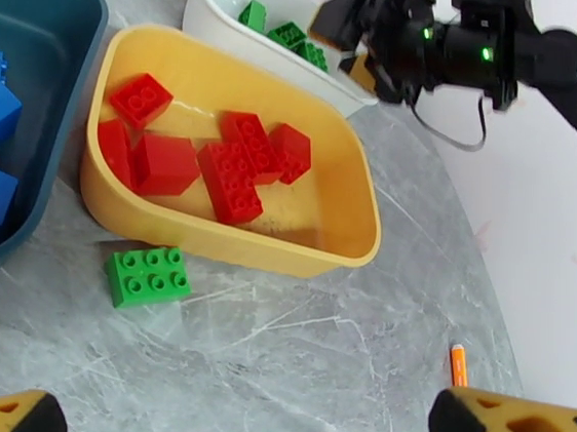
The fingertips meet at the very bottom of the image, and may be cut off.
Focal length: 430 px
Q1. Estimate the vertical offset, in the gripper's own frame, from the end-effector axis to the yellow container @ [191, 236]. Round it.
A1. You'd move 5 cm down.

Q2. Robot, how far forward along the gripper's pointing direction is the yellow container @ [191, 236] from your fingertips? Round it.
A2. Roughly 17 cm ahead of the tips.

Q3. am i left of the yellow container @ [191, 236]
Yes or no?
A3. no

